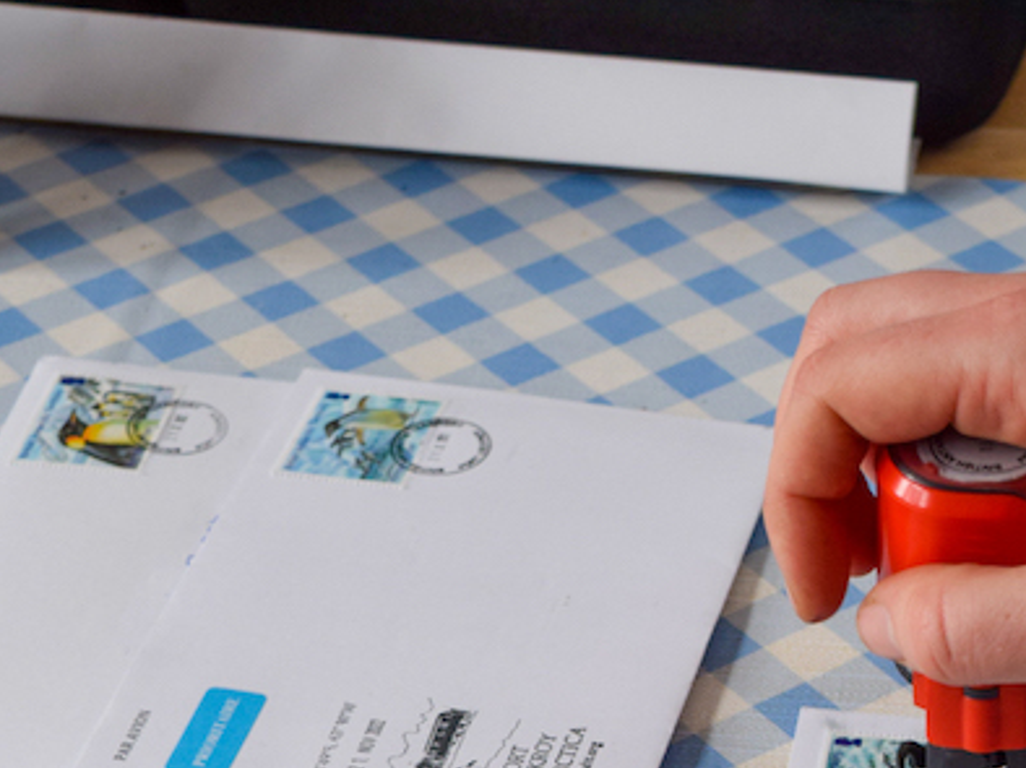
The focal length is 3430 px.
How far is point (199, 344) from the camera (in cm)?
79.8
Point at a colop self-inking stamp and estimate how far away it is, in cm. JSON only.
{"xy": [990, 719], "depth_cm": 65.1}
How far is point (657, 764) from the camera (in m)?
0.687
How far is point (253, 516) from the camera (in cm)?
73.9
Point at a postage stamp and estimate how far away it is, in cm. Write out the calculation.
Pixel: (386, 441)
Opposite edges: (298, 438), (493, 441)
Apparent span = sqrt((493 - 298)^2 + (441 - 438)^2) = 195 px
Physical span ≈ 4.3 cm
Distance from the camera = focal length * physical span / apparent span = 3430 * 4.3 / 195 = 75.6 cm
